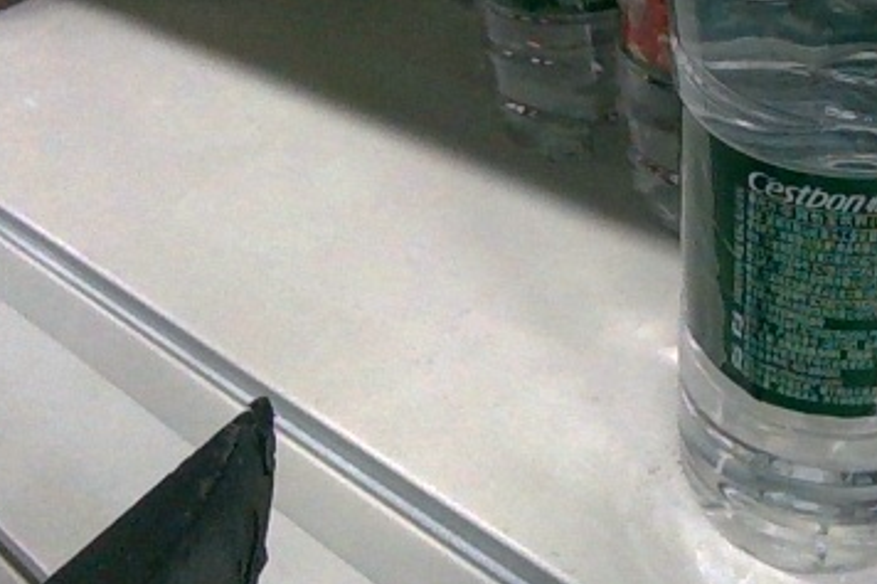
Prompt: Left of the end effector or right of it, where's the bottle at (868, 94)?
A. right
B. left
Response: A.

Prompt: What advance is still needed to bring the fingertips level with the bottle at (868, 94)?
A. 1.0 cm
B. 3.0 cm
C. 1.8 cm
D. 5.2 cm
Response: D.

